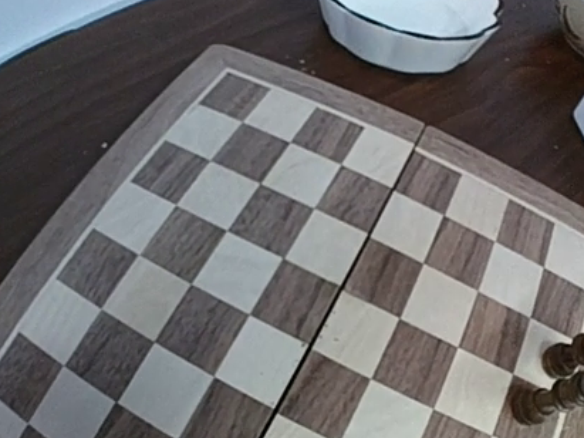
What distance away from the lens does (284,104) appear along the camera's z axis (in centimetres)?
26.5

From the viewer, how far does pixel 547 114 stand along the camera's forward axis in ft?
1.031

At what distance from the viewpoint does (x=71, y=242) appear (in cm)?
21.6

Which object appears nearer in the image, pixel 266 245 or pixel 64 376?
pixel 64 376

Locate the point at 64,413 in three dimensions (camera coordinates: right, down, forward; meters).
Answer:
(-0.097, 0.079, 0.174)

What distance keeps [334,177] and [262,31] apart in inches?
6.31

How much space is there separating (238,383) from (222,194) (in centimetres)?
9.2

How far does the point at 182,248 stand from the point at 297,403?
0.087 meters

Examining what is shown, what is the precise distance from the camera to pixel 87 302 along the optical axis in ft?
0.659

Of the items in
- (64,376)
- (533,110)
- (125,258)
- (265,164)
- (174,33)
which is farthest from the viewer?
(174,33)

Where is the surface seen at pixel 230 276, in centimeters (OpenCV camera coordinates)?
(-2.7, 2.5, 21.0)

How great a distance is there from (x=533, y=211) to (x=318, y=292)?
0.420 feet

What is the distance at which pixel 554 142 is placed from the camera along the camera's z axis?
0.300 metres

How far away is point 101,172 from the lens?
23.7 centimetres

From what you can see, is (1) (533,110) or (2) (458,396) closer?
(2) (458,396)

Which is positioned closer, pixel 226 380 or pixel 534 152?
pixel 226 380

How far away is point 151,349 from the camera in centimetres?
19.1

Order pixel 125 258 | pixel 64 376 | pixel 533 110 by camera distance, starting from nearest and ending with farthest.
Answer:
pixel 64 376 → pixel 125 258 → pixel 533 110

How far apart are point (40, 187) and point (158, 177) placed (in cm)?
8.7

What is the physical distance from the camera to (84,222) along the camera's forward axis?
0.222 m

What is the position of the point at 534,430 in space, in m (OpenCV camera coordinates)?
(0.107, 0.092, 0.178)

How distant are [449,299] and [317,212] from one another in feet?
0.244

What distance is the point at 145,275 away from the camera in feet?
0.685
